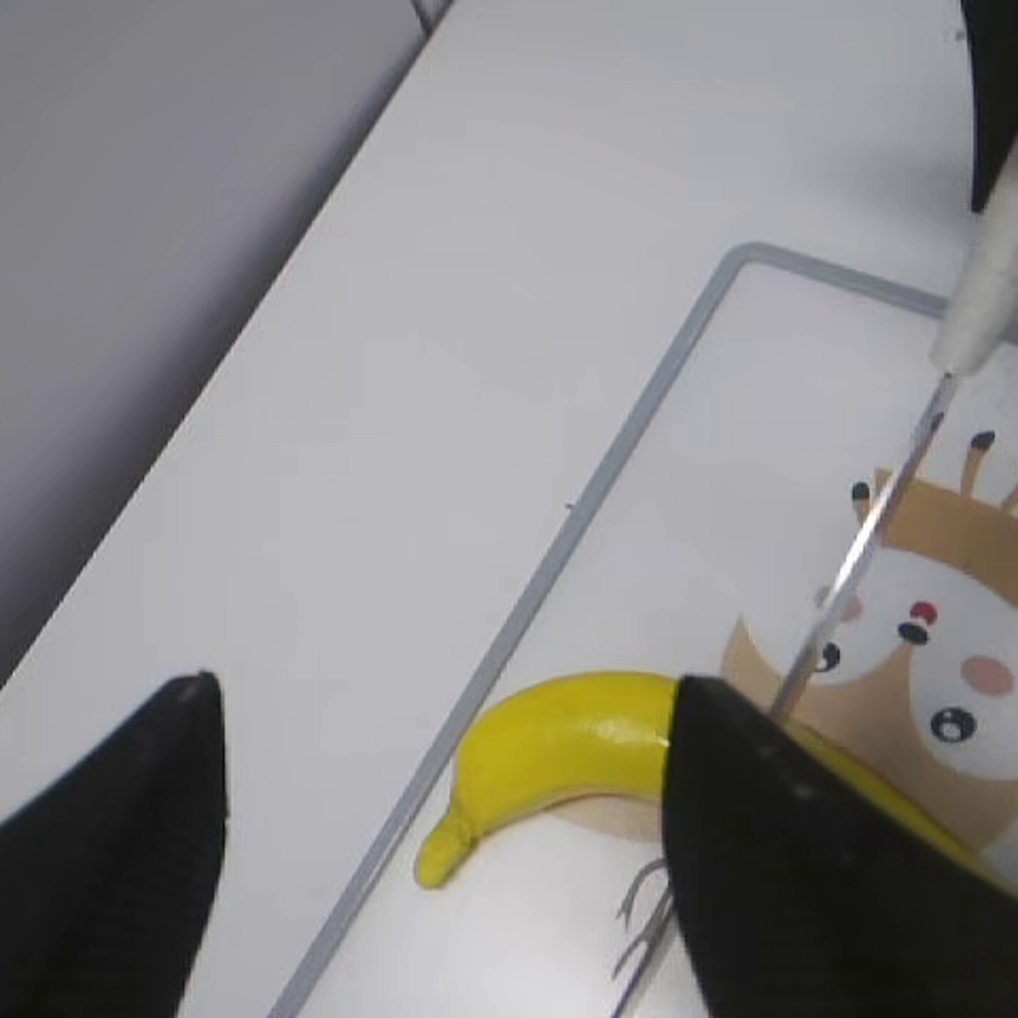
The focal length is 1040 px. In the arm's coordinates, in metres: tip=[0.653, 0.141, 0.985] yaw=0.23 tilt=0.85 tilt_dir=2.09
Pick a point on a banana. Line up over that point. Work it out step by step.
Banana: at (588, 732)
Going straight down, the gripper lands at: (663, 899)
Offset right in the picture ≈ -0.012 m
Offset up in the picture ≈ 0.040 m
Picture right, in the arm's axes = (cos(yaw), sin(yaw)) = (cos(0.23), sin(0.23)) = (0.974, 0.228)
Picture up, in the arm's axes = (-sin(yaw), cos(yaw)) = (-0.228, 0.974)
Move = offset right × picture right + offset up × picture up = -0.012 × (0.974, 0.228) + 0.040 × (-0.228, 0.974) = (-0.021, 0.036) m
Target = tip + move = (0.653, 0.141) + (-0.021, 0.036) = (0.632, 0.177) m
Distance to move = √((-0.021)² + 0.036²) = 0.042 m
Already lined up (within 0.02 m)? 0.042 ≥ 0.02, so no
